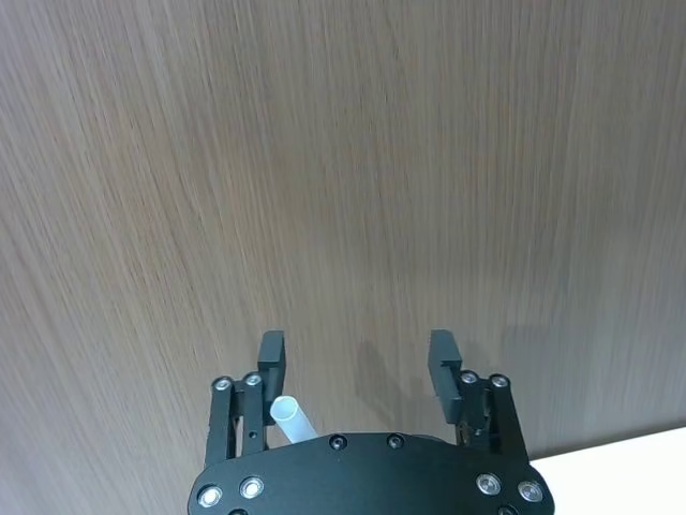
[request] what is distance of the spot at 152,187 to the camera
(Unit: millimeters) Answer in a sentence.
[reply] From where the picture was taken, the spot at 152,187 is about 215 mm away.
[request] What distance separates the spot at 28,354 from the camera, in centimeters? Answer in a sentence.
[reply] The estimated depth of the spot at 28,354 from the camera is 23.9 cm.
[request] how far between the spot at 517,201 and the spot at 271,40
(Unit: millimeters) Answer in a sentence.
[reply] The actual distance between the spot at 517,201 and the spot at 271,40 is close to 162 mm.
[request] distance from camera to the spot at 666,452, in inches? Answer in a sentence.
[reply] In camera coordinates, the spot at 666,452 has a depth of 13.1 in.
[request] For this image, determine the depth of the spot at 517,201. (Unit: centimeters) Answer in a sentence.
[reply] In camera coordinates, the spot at 517,201 has a depth of 25.0 cm.
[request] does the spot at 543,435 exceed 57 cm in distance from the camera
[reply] No.
